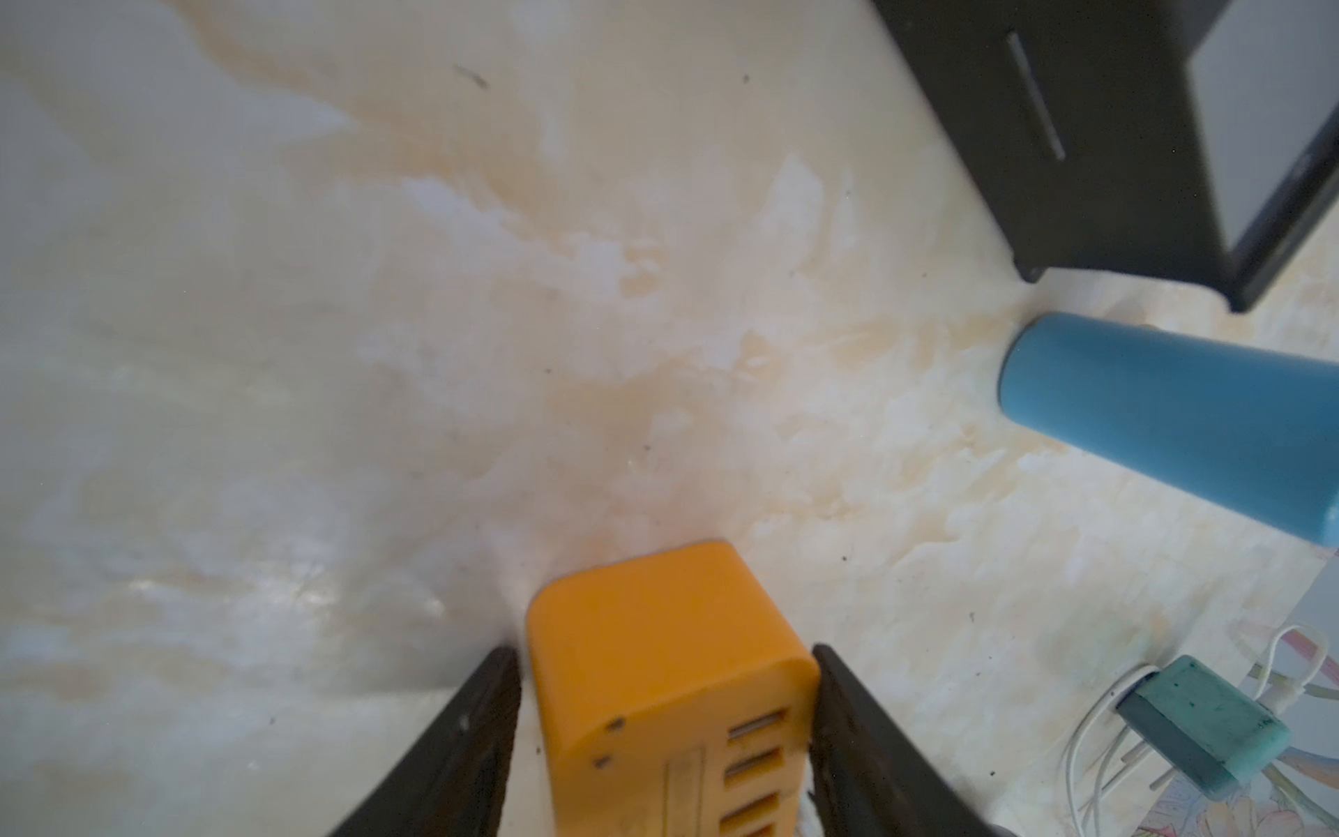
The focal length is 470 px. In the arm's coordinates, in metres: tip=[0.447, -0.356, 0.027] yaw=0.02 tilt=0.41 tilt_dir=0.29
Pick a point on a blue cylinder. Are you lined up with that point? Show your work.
Blue cylinder: at (1220, 416)
Going straight down, the gripper lands at: (663, 673)
Error right in the image ≈ 0.099 m
Error up in the image ≈ 0.048 m
Image right, in the arm's axes = (cos(yaw), sin(yaw)) = (cos(0.02), sin(0.02)) = (1.000, 0.020)
Image up, in the arm's axes = (-sin(yaw), cos(yaw)) = (-0.020, 1.000)
Move = error right · image right + error up · image up = 0.099 · (1.000, 0.020) + 0.048 · (-0.020, 1.000) = (0.098, 0.050) m
New position = tip + move = (0.447, -0.356) + (0.098, 0.050) = (0.545, -0.306) m
Distance to move = √(0.098² + 0.050²) = 0.110 m
Lined up (within 0.02 m)? 0.110 ≥ 0.02, so no
